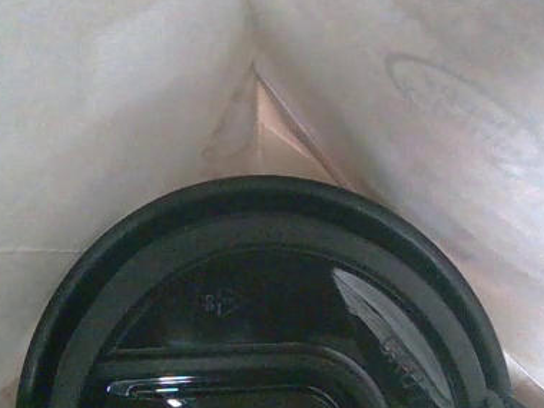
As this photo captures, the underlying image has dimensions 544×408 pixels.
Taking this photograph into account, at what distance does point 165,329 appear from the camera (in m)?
0.09

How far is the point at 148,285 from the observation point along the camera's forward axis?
0.299ft

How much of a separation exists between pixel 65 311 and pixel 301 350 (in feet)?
0.14

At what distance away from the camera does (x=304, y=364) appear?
0.303 ft

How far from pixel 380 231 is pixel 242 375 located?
0.04m

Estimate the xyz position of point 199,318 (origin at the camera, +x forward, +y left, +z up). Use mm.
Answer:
(92, 12, -19)

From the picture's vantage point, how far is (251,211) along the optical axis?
0.325ft

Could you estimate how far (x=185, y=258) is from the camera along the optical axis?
92mm

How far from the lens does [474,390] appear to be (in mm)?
92

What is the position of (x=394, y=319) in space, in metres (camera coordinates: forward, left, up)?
(0.093, -0.020, -0.019)

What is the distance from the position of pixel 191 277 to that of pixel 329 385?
2.9 cm

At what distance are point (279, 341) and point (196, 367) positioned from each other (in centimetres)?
1.4

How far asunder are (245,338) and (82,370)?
0.03 m

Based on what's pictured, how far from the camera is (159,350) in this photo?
0.300 feet

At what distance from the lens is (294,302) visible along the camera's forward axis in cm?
9.4

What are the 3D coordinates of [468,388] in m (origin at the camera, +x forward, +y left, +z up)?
(0.092, -0.033, -0.031)

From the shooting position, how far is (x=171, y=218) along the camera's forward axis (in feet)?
0.32
